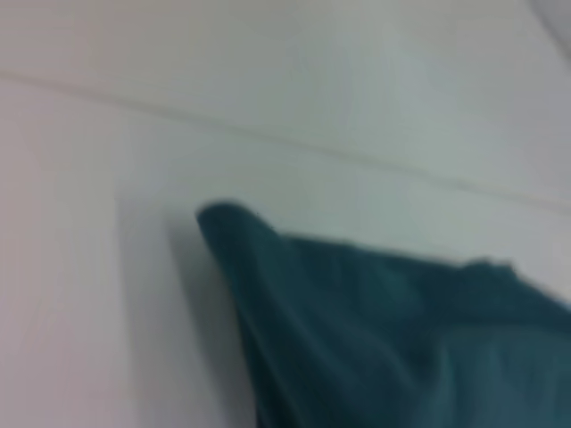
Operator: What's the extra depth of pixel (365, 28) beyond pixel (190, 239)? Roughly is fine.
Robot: 265 millimeters
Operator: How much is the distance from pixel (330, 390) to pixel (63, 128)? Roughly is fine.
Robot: 191 millimeters
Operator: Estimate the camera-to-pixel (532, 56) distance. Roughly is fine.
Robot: 817 millimeters
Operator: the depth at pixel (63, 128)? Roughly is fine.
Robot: 290 millimeters
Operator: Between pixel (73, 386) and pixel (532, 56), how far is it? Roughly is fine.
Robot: 811 millimeters
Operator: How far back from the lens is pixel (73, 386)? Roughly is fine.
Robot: 223 millimeters
